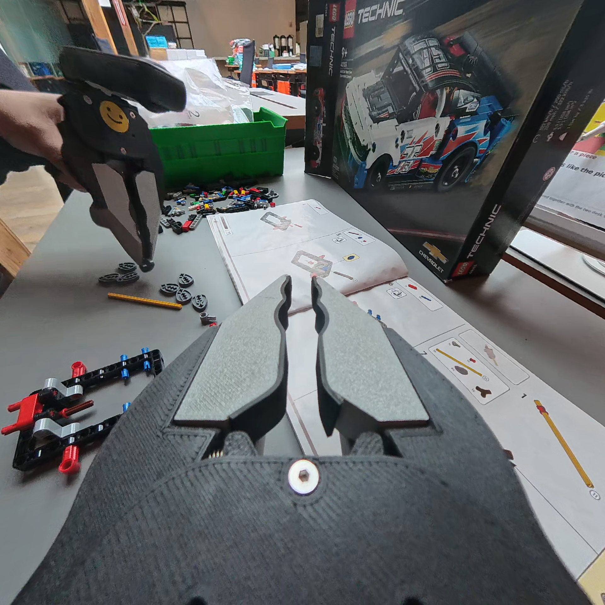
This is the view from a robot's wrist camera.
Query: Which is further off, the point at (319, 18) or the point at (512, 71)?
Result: point at (319, 18)
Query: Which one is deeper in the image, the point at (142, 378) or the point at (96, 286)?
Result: point at (96, 286)
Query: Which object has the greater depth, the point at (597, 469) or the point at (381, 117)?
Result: point at (381, 117)
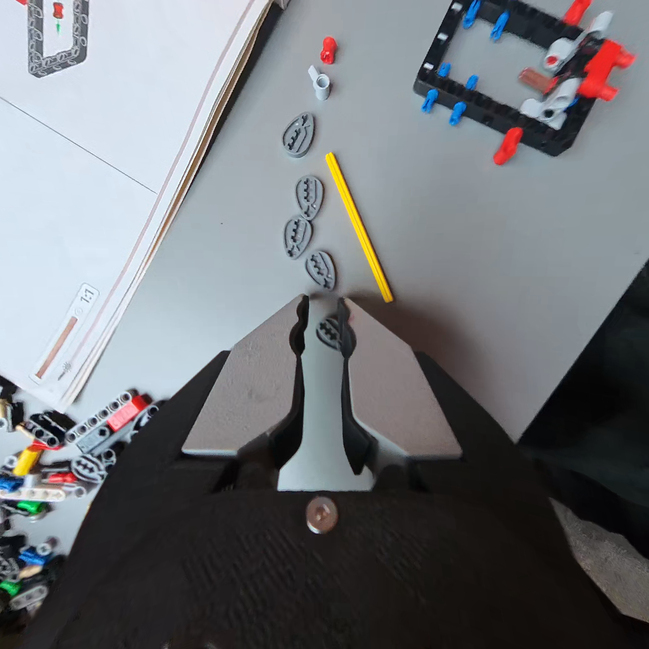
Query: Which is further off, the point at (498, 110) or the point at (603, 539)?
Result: point at (603, 539)
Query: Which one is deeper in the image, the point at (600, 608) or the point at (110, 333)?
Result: point at (110, 333)
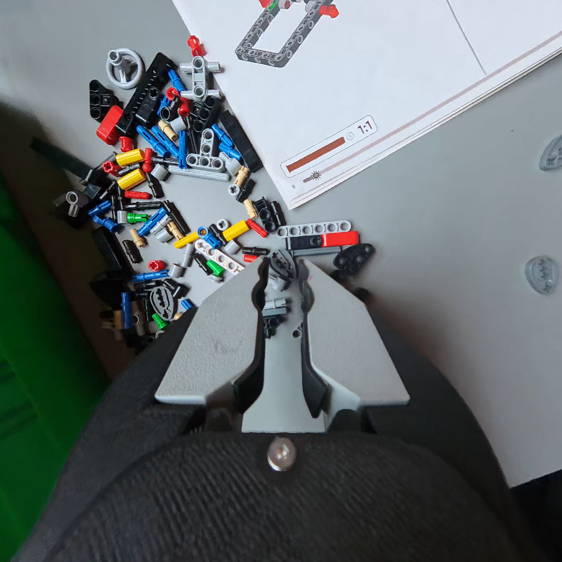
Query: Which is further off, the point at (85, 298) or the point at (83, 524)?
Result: point at (85, 298)
